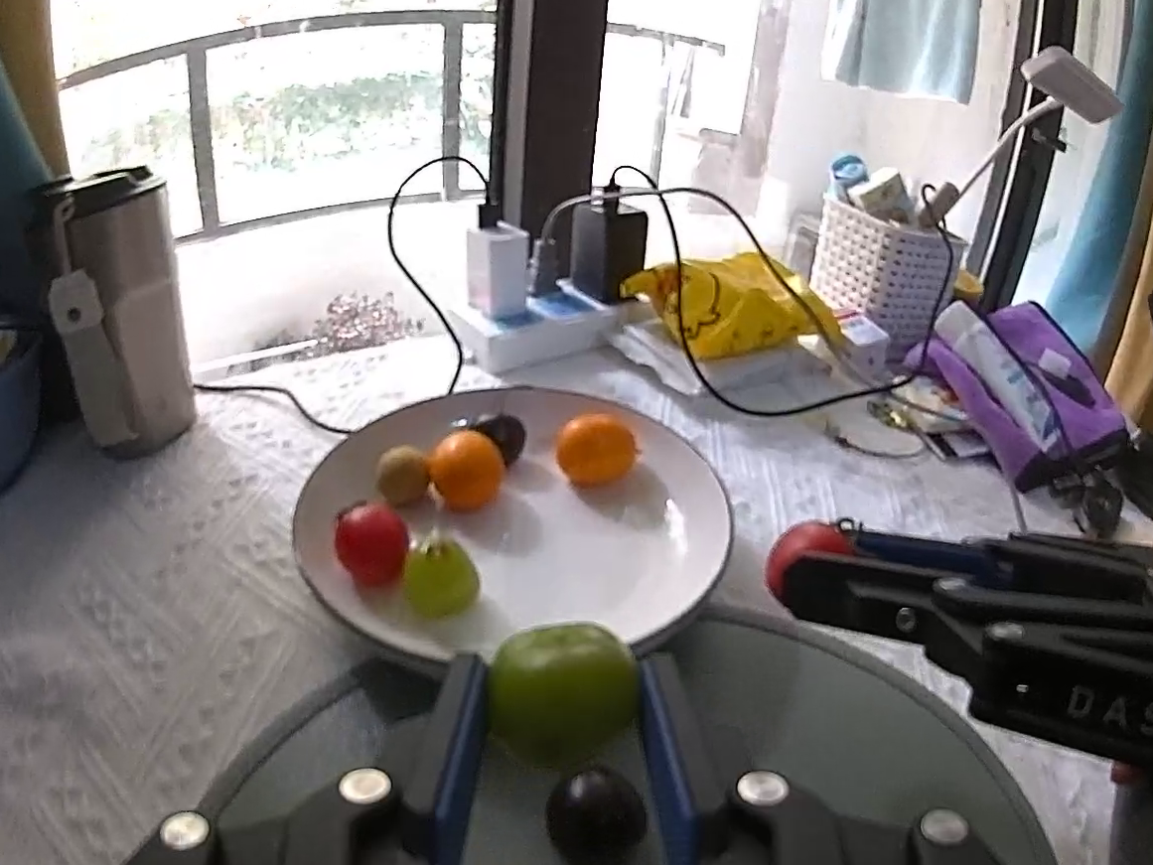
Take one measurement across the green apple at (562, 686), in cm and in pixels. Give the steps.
Physical size ≈ 2.9 cm
Opposite edges: (561, 624), (565, 769)
Size in pixels = √((565 - 561)² + (769 - 624)²) = 145 px
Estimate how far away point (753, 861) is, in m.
0.07
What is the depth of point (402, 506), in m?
0.27
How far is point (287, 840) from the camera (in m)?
0.07
